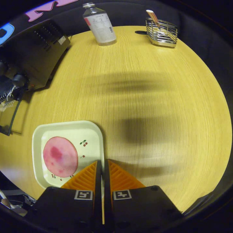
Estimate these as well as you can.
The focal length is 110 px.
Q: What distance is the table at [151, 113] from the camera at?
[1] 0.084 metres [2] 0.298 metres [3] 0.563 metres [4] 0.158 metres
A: [4] 0.158 metres
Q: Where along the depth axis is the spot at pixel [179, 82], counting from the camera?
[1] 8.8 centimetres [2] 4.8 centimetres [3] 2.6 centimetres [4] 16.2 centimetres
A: [4] 16.2 centimetres
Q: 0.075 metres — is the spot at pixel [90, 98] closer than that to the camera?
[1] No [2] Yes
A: [1] No
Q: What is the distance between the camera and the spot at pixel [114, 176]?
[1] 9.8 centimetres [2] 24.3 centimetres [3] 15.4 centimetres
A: [1] 9.8 centimetres
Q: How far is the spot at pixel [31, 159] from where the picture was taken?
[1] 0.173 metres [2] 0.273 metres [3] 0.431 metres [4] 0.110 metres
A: [1] 0.173 metres
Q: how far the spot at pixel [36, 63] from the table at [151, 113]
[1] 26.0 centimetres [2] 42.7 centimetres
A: [1] 26.0 centimetres
